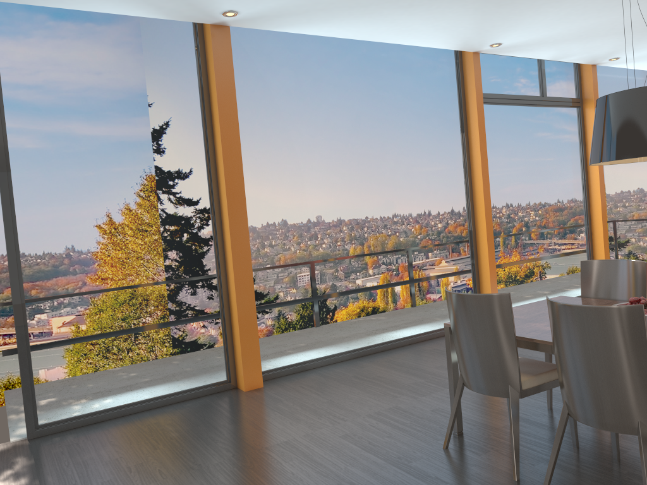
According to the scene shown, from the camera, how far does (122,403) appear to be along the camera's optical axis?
4502mm

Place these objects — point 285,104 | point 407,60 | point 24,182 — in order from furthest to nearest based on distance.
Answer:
1. point 407,60
2. point 285,104
3. point 24,182

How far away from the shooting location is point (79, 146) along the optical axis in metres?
4.36

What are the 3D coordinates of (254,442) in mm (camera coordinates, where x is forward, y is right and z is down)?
(3709, -454, 1356)

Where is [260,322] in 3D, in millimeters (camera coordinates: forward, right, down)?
(5137, -576, 778)

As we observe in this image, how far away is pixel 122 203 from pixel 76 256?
21.3 inches

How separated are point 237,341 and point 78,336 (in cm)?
127

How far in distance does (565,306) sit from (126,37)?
3.89 metres

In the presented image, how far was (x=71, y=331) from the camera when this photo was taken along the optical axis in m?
4.31

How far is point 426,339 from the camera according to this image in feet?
20.1

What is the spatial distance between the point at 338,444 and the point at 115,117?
303 cm

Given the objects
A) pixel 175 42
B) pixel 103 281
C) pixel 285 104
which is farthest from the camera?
pixel 285 104

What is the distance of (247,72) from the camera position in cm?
510

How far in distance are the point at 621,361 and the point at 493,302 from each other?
0.71 m

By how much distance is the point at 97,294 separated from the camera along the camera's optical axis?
4415 millimetres

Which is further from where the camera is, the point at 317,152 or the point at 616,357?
the point at 317,152

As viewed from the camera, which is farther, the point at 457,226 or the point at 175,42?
the point at 457,226

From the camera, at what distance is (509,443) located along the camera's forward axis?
3.36m

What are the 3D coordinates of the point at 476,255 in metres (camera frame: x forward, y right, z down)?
(6.53, 1.78, 0.21)

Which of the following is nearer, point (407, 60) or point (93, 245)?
point (93, 245)

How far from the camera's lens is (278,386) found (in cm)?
492

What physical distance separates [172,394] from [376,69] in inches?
148

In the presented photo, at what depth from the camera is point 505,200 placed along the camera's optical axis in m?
6.84
